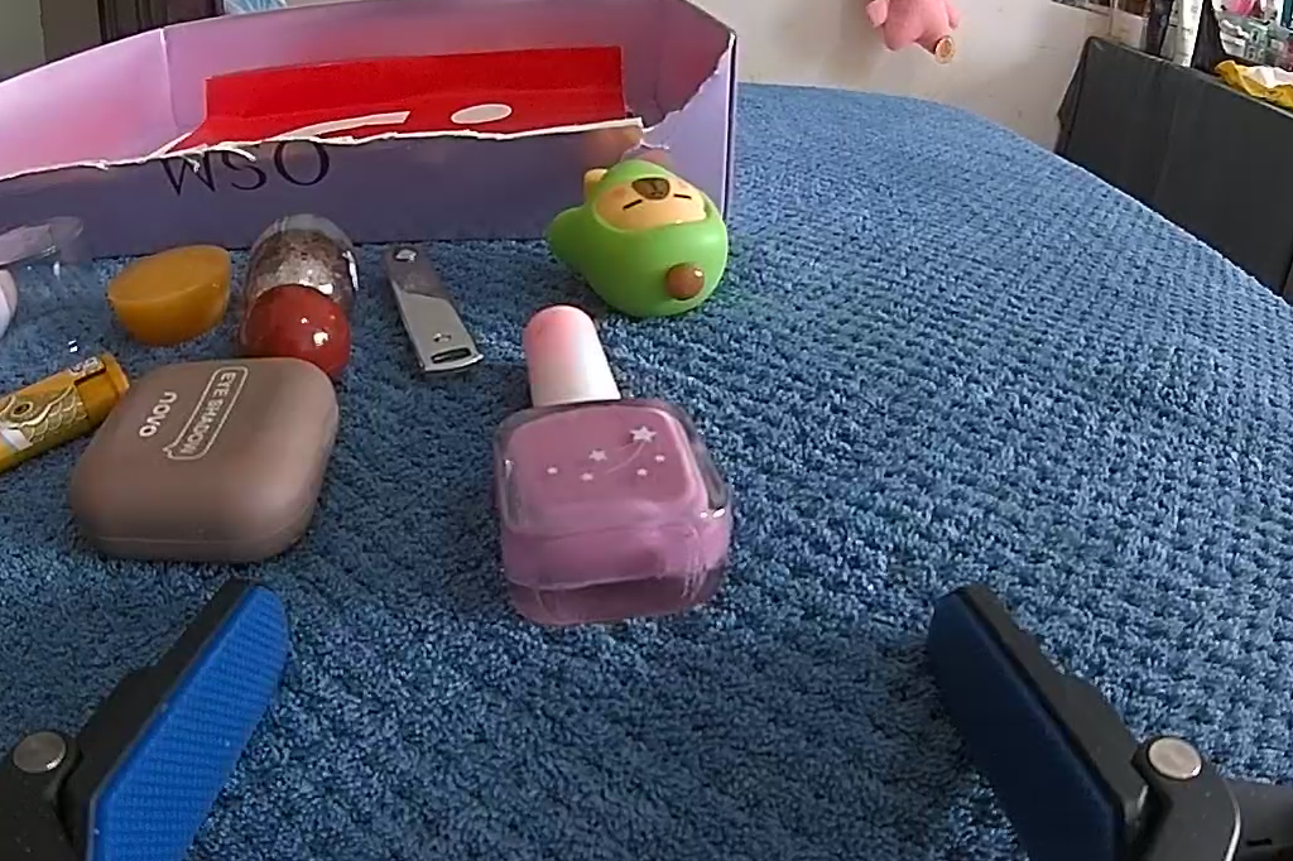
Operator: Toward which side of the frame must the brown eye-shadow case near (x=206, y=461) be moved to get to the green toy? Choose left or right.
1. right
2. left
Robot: 1
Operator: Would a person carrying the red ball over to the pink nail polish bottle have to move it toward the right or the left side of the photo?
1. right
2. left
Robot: 1
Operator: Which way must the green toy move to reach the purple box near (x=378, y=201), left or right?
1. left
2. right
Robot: 1
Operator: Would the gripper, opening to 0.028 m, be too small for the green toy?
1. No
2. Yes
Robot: 2
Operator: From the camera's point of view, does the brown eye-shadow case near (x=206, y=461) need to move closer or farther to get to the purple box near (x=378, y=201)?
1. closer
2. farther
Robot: 2
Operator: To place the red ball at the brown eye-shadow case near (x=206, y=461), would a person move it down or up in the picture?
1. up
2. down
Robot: 2
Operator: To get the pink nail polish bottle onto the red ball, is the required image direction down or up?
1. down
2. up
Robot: 2
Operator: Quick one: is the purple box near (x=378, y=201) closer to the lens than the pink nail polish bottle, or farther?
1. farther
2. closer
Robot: 1
